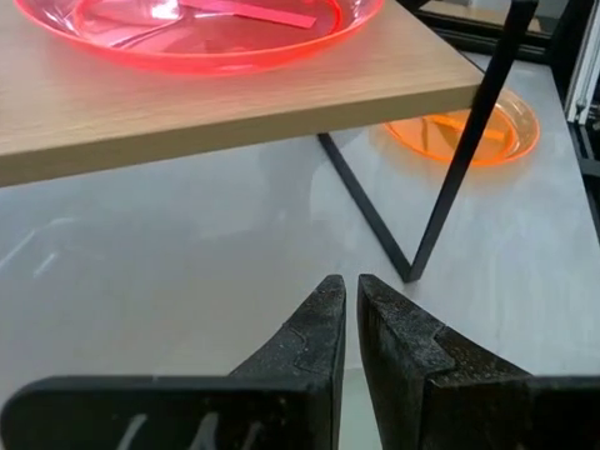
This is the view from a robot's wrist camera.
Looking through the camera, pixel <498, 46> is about 15.2 centimeters away.
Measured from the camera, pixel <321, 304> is 8.5 centimeters away.
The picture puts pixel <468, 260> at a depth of 28.8 centimeters.
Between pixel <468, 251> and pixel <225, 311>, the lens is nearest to pixel <225, 311>.
